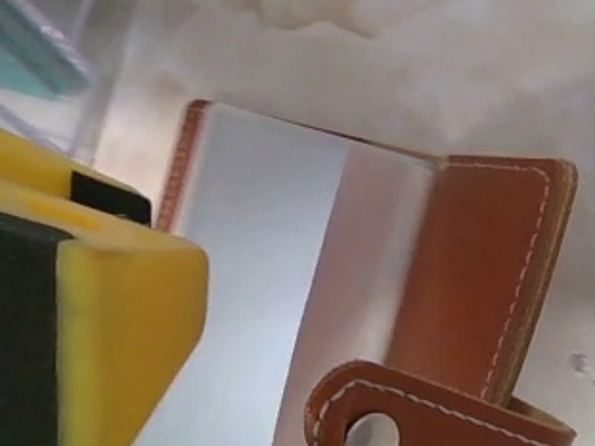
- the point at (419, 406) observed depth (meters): 0.094
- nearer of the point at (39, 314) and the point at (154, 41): point at (39, 314)
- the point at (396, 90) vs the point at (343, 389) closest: point at (343, 389)
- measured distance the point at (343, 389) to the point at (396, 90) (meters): 0.130
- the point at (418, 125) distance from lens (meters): 0.203
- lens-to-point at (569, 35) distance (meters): 0.187
